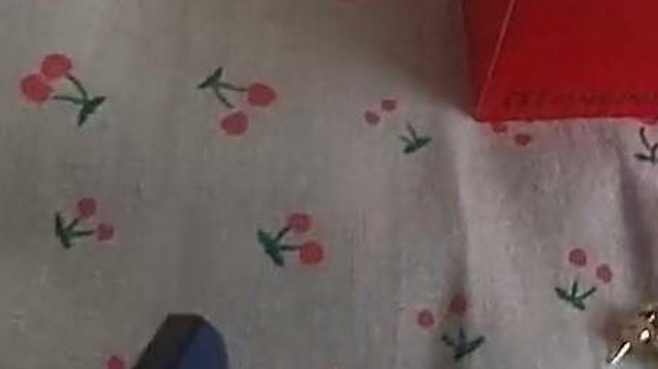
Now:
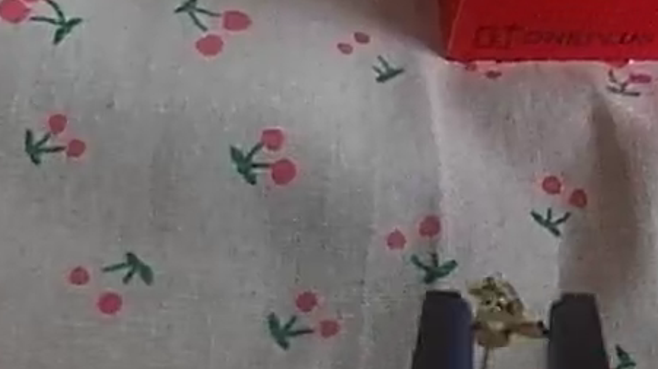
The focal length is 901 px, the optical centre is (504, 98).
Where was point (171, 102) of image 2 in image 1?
[198, 183]
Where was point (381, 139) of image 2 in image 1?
[408, 216]
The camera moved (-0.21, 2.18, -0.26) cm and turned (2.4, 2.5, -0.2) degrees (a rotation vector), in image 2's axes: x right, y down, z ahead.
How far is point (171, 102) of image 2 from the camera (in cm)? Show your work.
Match in image 1: (198, 183)
Lens distortion: too large to triangulate
Estimated depth: about 16.1 cm
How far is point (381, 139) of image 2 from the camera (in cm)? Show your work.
Match in image 1: (408, 216)
Lens distortion: small
Without the rotation = (408, 216) rotated by (-2.4, -2.5, 0.2) degrees = (367, 255)
Parallax in y = 255 - 139 = 116 px
Pixels from centre = 255 - 98 = 157 px
Depth = (focal length * move down - pixels from centre * move ahead) / parallax = (901 * 2.18 - 157 * (-0.26)) / 116 = (1964.18 - (-40.82)) / 116 = 2005 / 116 = 17.3 cm
